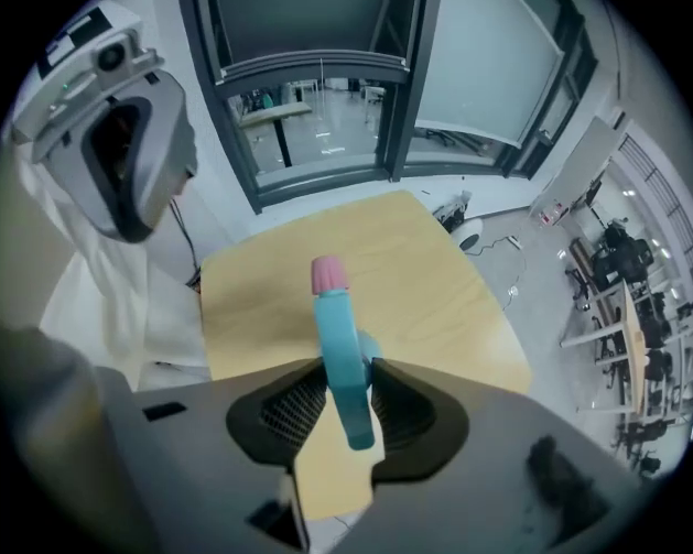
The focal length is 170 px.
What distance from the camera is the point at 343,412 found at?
9.4cm

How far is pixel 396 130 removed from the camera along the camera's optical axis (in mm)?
816

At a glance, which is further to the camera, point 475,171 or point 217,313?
point 475,171

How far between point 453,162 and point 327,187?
1.324 m

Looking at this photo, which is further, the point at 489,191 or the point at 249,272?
the point at 489,191

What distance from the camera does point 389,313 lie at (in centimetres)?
31.6

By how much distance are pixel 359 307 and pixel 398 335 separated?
0.091m

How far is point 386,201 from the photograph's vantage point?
45.0cm

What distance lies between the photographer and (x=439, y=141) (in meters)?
2.480

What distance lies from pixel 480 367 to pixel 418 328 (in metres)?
0.166

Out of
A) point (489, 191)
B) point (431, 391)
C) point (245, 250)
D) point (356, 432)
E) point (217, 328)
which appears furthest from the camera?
point (489, 191)

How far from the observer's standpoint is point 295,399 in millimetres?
77

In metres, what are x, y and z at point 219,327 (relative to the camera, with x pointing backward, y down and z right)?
(-0.287, 0.103, -0.261)

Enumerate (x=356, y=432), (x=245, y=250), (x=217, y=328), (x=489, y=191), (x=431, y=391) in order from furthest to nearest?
1. (x=489, y=191)
2. (x=245, y=250)
3. (x=217, y=328)
4. (x=356, y=432)
5. (x=431, y=391)

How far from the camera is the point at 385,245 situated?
1.257 ft

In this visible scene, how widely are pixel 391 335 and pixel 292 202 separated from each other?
101.5cm

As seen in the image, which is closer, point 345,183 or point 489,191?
point 345,183

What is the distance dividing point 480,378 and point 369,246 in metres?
0.378

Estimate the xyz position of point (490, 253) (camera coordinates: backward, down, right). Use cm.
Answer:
(-133.7, -23.6, 143.2)

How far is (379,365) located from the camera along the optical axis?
96 millimetres

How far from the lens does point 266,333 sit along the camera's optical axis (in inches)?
11.39

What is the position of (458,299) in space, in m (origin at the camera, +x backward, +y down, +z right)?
(-0.323, 0.048, 0.247)

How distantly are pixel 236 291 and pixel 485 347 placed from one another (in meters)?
0.551
